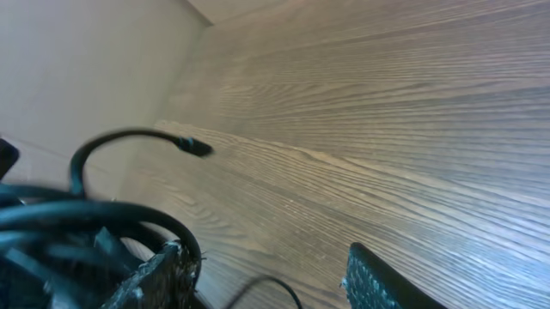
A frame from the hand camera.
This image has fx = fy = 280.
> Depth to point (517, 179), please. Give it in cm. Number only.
25.4
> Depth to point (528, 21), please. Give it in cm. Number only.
30.5
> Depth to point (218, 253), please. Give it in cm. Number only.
47.7
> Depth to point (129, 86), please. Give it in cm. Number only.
88.1
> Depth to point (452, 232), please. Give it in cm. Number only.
27.1
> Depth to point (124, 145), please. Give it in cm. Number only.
90.8
